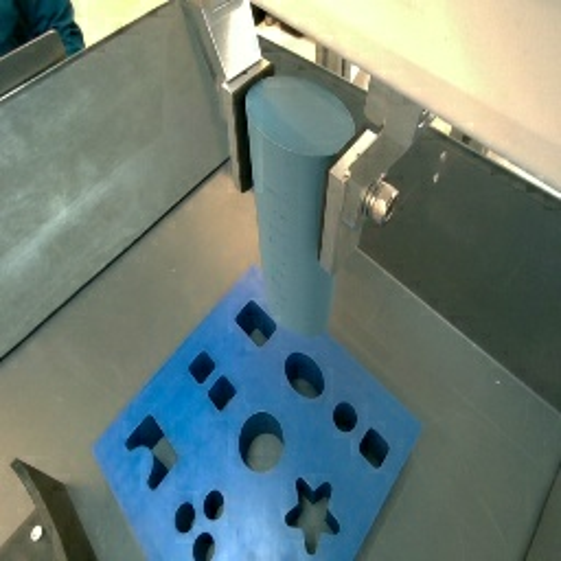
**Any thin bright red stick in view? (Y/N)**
N

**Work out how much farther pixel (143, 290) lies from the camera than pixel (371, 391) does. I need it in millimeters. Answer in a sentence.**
The depth offset of pixel (143, 290) relative to pixel (371, 391) is 138 mm.

